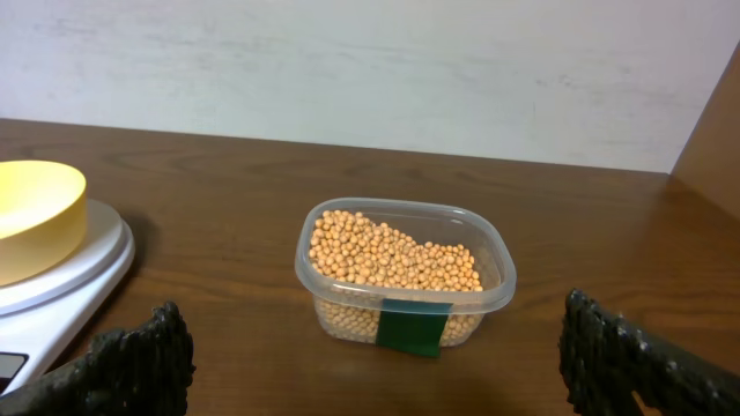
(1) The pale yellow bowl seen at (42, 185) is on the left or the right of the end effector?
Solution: left
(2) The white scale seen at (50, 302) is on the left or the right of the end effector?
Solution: left
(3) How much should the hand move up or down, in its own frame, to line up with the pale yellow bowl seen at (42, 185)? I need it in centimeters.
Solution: down by 4.1
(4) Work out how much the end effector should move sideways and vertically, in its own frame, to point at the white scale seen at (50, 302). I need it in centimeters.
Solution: left by 22.9; down by 10.3
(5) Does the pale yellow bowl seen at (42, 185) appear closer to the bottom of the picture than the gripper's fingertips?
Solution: no
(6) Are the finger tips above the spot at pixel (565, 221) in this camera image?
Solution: no
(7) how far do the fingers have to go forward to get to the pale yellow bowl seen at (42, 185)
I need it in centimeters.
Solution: 21.4
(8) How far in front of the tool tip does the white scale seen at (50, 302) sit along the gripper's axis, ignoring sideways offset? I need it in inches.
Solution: 5.6
